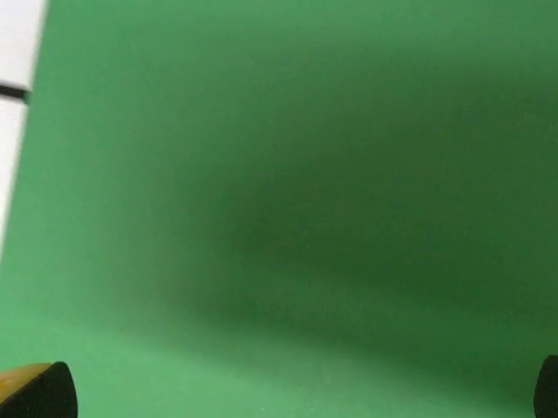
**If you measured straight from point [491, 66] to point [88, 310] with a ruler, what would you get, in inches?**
Approx. 4.7 inches.

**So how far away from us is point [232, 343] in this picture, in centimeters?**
Approx. 12.7 centimeters.

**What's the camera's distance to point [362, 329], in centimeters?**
Approx. 11.9 centimeters.

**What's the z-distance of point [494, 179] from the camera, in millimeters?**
Approx. 108 millimeters.

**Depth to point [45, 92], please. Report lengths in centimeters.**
Approx. 13.1 centimeters.

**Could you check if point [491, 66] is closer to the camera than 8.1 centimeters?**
No.

